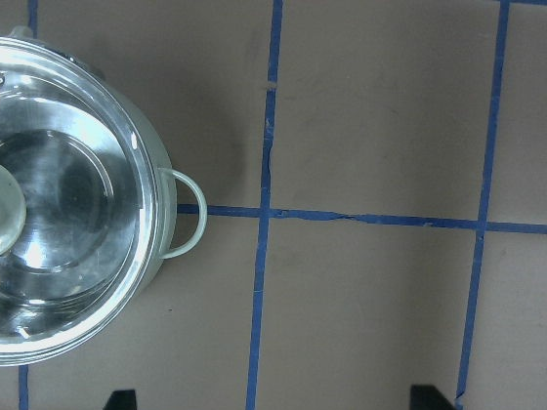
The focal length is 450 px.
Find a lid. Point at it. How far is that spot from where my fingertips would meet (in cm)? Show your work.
Where the fingertips would meet: pixel (270, 400), depth ≈ 16.0 cm
Lid: pixel (5, 102), depth ≈ 38.2 cm
Forward = object depth - fingertip depth = 38.2 - 16.0 = 22.2 cm
Right of the fingertips ≈ -21.0 cm
Down from the fingertips ≈ -17.0 cm
Straight-line distance = sqrt(forward^2 + right^2 + down^2) = sqrt(22.2^2 + (-21.0)^2 + (-17.0)^2) = 35.0 cm
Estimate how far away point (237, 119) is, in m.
0.462
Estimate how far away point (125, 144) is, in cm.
33.6
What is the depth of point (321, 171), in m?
0.470
